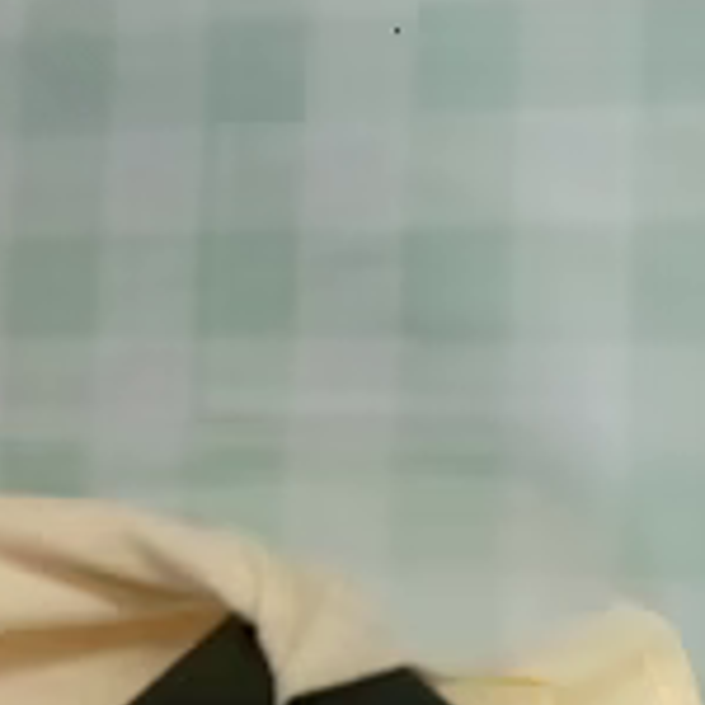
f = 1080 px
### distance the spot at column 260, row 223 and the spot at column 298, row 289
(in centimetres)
I get 3.0 cm.

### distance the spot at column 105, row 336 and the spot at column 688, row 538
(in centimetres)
I get 22.6 cm.

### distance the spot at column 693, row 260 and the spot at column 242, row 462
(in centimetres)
I get 17.3 cm.

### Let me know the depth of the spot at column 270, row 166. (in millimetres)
Estimated at 414 mm.

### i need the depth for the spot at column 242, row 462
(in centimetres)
The spot at column 242, row 462 sits about 39.9 cm away.

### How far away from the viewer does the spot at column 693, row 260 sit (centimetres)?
The spot at column 693, row 260 sits about 37.7 cm away.

